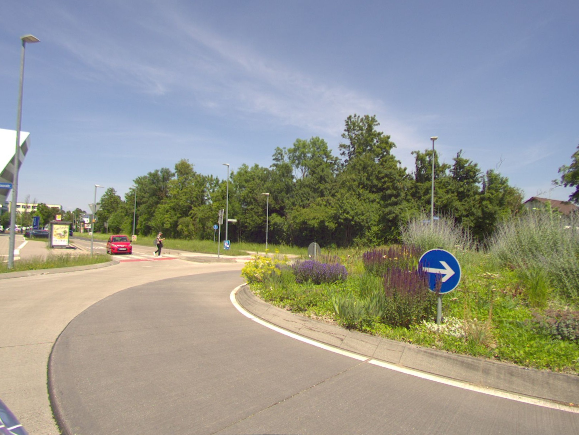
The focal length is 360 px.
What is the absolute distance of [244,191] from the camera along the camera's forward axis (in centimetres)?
5432

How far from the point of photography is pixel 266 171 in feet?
181

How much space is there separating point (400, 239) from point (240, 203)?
28.5m

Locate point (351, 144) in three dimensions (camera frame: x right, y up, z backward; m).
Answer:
(8.49, 9.79, -50.01)

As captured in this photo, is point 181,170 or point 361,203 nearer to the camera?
point 361,203

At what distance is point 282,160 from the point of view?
61.4 m

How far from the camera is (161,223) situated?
76773 mm

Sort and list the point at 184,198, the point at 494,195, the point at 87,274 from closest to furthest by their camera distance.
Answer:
the point at 87,274 → the point at 494,195 → the point at 184,198

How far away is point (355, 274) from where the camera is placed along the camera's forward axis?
9.68 m

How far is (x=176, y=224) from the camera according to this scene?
6799 cm

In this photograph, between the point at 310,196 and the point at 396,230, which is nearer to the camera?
the point at 396,230

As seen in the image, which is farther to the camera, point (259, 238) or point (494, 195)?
point (259, 238)

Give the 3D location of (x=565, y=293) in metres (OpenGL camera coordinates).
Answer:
(4.30, -1.15, -5.86)

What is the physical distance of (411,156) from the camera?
37866 millimetres

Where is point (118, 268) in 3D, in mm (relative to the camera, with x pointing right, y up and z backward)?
(-9240, -2662, -19035)

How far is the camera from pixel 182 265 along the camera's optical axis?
834 inches

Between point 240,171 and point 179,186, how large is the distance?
758 inches

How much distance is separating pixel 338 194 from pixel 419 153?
30.2 ft

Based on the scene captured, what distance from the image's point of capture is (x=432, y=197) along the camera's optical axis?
34884mm

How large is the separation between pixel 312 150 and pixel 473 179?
27.2m

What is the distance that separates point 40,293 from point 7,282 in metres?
3.41

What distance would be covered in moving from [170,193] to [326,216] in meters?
45.5

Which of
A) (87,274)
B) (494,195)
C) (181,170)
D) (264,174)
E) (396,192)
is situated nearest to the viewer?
(87,274)
